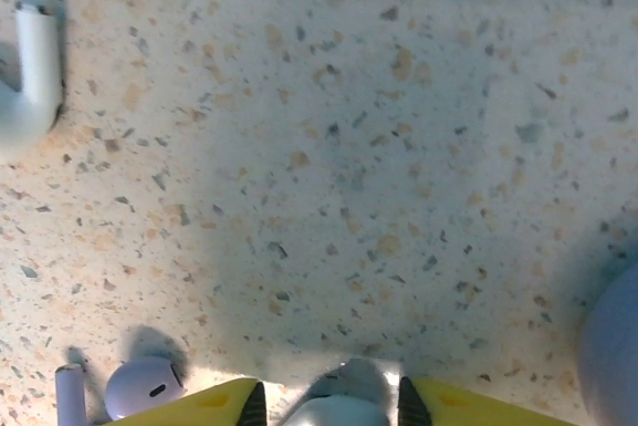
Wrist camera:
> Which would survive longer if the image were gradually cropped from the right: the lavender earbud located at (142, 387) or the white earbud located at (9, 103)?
the white earbud
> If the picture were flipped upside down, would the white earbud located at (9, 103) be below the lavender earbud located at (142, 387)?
yes
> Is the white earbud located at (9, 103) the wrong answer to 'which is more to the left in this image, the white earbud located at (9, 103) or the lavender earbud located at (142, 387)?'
no
